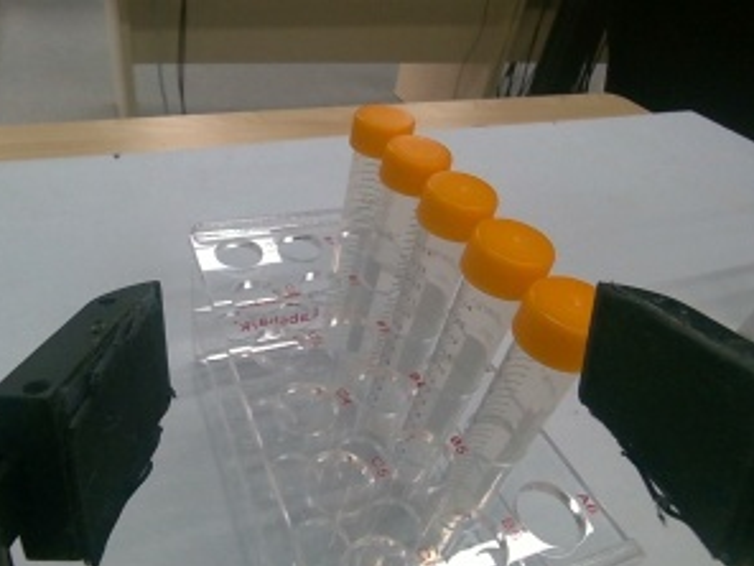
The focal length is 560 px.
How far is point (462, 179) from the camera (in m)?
0.155
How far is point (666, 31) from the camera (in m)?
1.244
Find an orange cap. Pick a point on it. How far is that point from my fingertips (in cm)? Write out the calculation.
Where the fingertips would meet: pixel (367, 316), depth ≈ 11.2 cm
Orange cap: pixel (554, 317), depth ≈ 11.5 cm
Forward = object depth − fingertip depth = 11.5 − 11.2 = 0.3 cm
Right of the fingertips ≈ 3.9 cm
Down from the fingertips ≈ 0.0 cm
Distance = √(forward² + right² + down²) = √(0.3² + 3.9² + 0.0²) = 3.9 cm
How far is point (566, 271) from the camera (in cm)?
34.5
